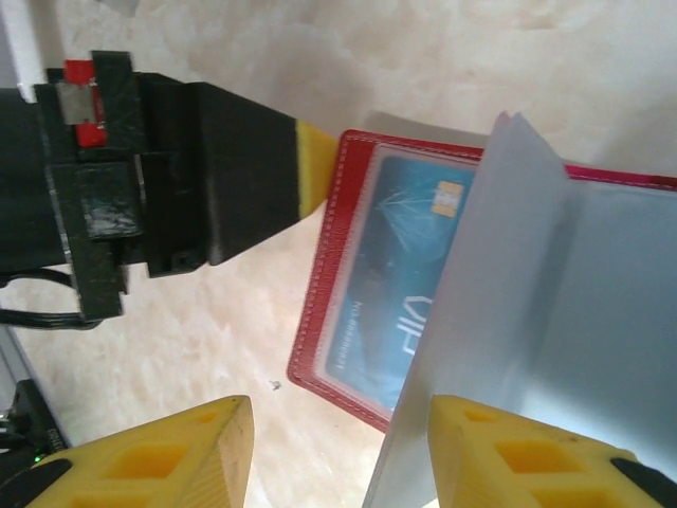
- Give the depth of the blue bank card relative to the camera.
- Roughly 14.5 cm
